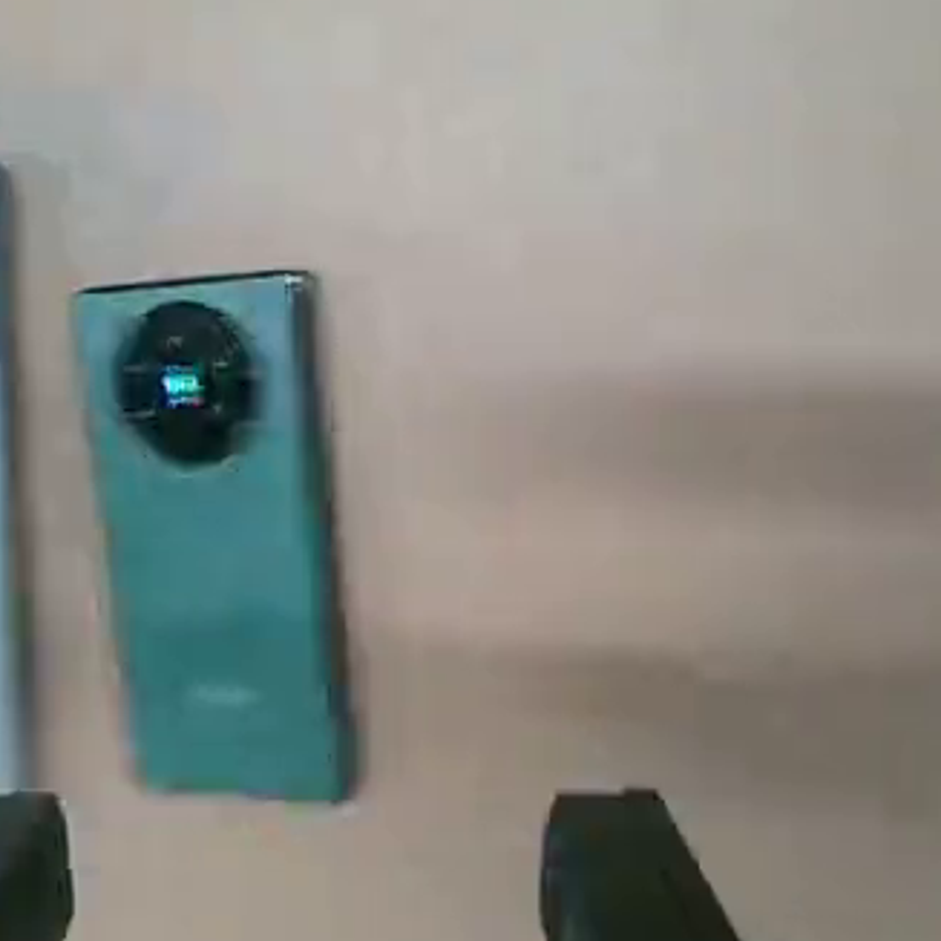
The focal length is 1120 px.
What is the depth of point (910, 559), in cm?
28.2
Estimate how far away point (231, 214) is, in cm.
31.4
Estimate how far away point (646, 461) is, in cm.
29.6
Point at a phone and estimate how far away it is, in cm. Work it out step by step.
Pixel: (225, 599)
Opposite edges: (191, 277), (241, 795)
Size in pixels = √((241 − 191)² + (795 − 277)²) = 520 px
True size ≈ 15.2 cm
Distance = focal length × true size / size in pixels = 1120 × 15.2 / 520 = 32.7 cm
